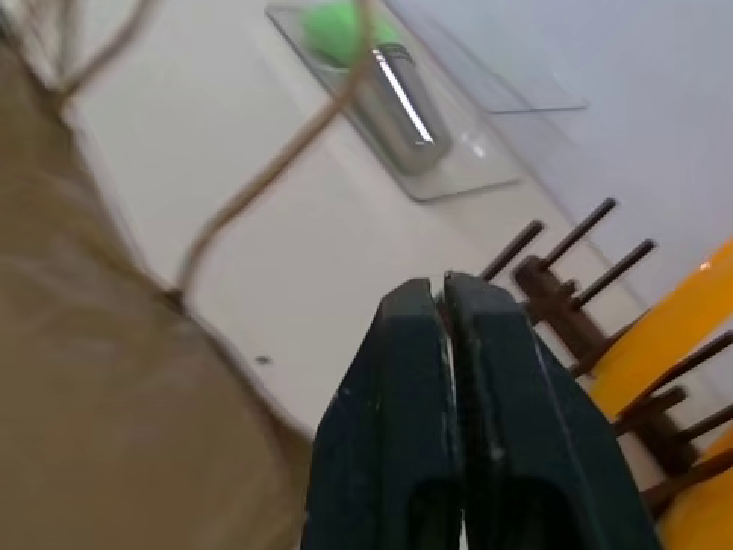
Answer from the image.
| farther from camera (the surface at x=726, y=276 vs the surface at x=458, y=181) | the surface at x=458, y=181 |
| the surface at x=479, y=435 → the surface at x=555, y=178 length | 542 mm |
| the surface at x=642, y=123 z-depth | 508 mm |
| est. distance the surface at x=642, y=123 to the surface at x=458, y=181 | 174 mm |
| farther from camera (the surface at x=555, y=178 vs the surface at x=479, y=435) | the surface at x=555, y=178 |
